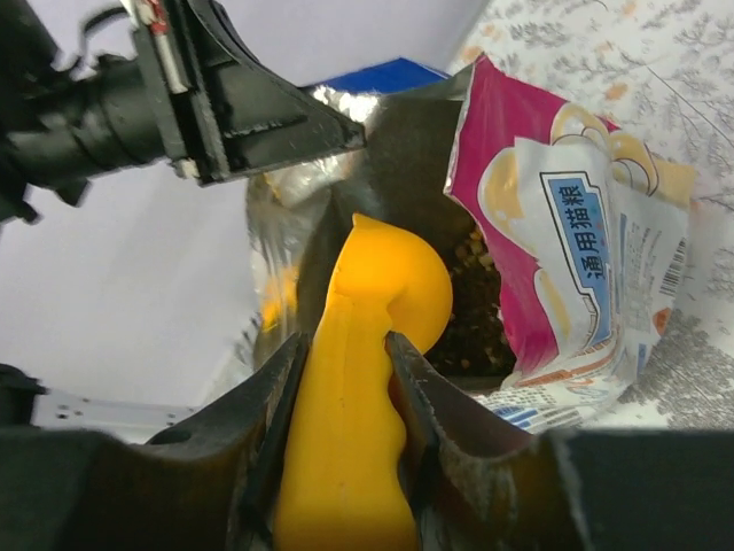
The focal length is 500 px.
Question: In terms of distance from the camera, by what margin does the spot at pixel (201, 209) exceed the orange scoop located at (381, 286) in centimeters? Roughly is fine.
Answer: 58 cm

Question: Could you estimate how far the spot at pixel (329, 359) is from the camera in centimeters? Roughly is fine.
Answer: 11 cm

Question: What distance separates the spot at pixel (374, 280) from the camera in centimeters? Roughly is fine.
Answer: 17 cm

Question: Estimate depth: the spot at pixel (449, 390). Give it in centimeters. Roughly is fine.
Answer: 10 cm

